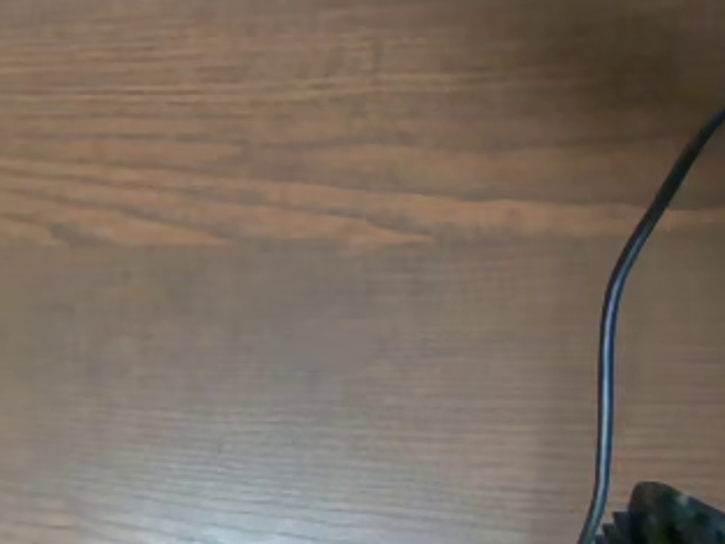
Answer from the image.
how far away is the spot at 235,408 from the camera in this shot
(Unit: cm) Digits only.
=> 38
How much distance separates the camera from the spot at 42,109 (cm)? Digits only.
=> 42
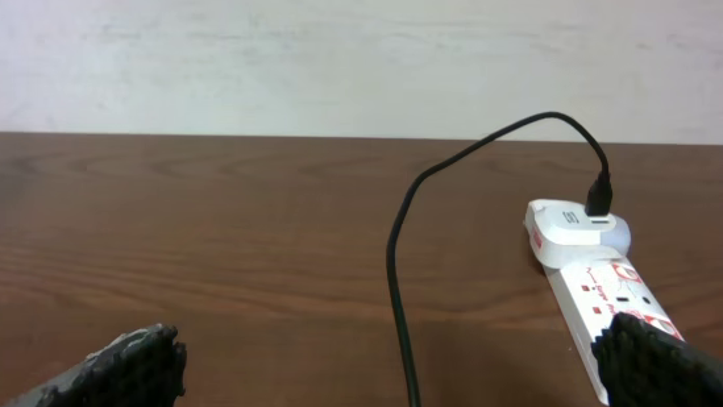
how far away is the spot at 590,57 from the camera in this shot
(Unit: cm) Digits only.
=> 54
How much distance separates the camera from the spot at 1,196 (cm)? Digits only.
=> 51
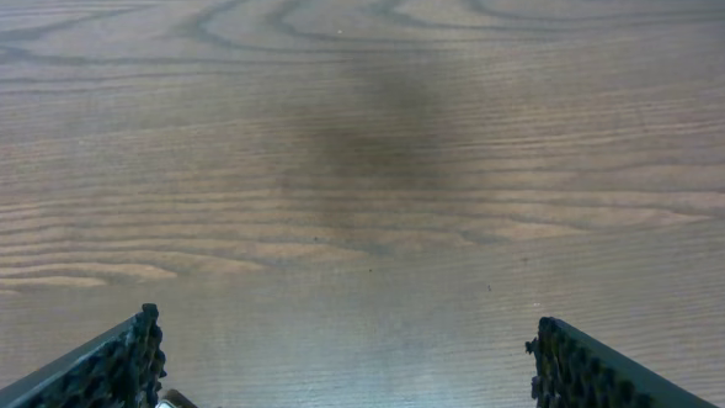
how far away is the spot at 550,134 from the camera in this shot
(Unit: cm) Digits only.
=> 36
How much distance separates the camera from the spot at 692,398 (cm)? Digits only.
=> 6
